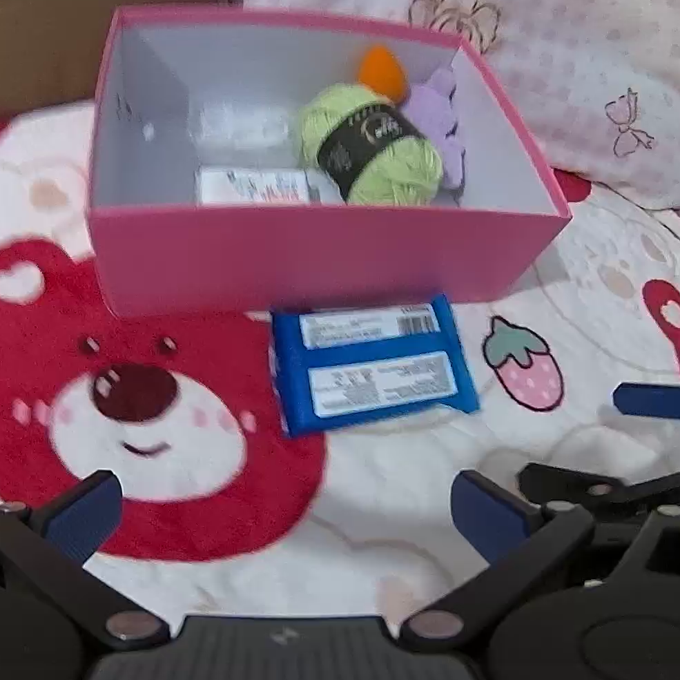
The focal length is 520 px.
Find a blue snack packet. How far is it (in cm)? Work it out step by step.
Position in the image: (343, 367)
Edge pixels: (273, 376), (462, 350)
Apparent size = √((462 - 273)² + (376 - 350)²) = 191 px
Actual size ≈ 12.6 cm
Distance = focal length · actual size / apparent size = 520 · 12.6 / 191 = 34.3 cm
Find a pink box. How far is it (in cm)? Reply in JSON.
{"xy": [174, 68], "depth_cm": 35.7}
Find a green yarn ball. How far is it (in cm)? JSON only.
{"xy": [404, 174], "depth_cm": 33.0}
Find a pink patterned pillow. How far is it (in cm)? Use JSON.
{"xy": [630, 46], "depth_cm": 35.9}
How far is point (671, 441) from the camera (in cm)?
36.0
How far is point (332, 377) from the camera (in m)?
0.321
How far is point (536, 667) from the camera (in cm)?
5.0
